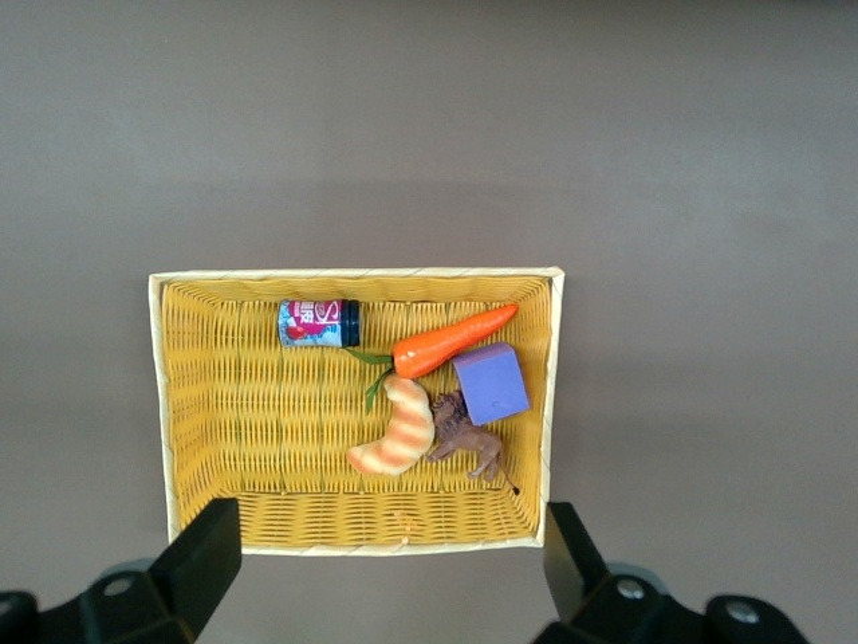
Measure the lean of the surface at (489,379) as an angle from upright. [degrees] 83
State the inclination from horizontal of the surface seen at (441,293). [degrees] 63
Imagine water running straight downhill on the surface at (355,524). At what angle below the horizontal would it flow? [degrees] 63
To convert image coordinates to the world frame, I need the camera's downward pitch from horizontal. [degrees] 81
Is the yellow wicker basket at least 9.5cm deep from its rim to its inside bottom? nope
